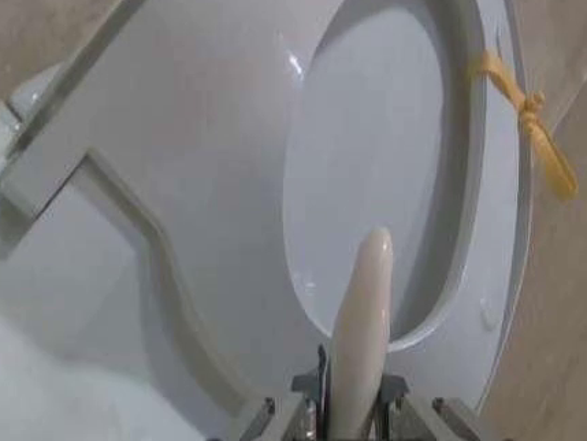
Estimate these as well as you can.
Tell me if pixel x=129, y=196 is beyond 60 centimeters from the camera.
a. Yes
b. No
b
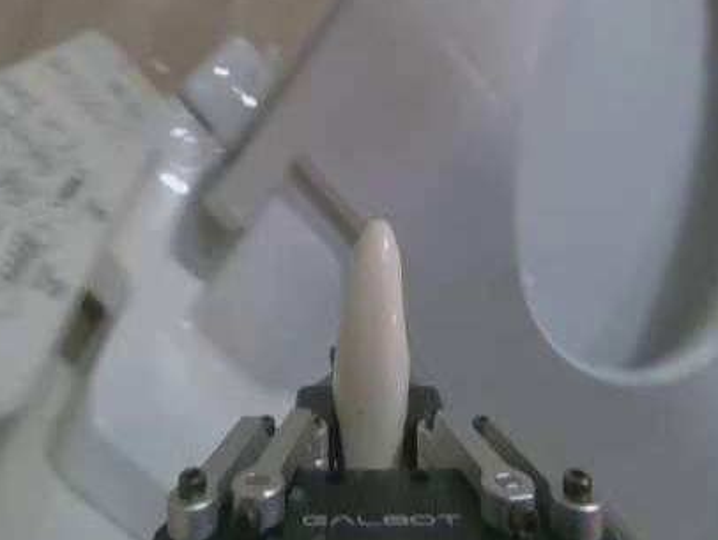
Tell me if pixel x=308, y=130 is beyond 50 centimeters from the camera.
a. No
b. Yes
a
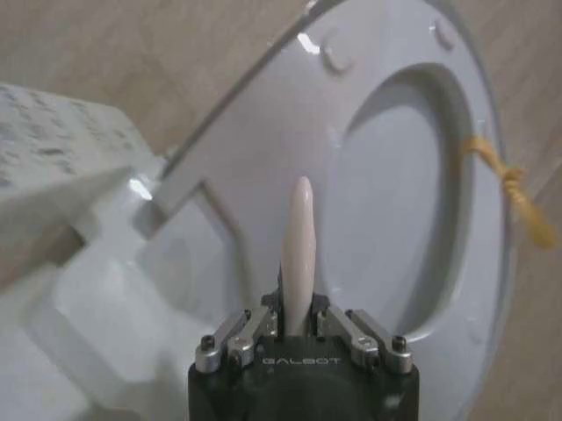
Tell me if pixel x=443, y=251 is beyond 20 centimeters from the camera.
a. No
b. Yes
b
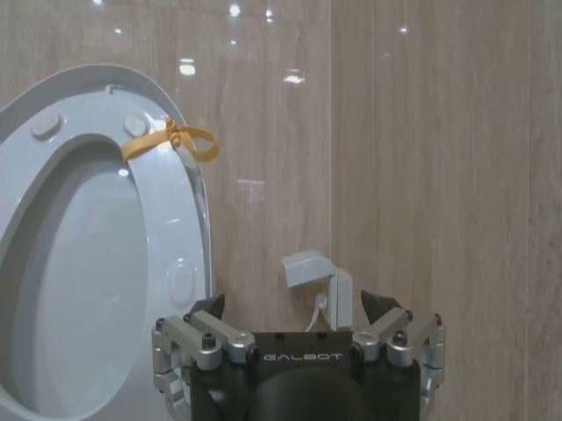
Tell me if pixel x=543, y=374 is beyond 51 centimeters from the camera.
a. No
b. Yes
a
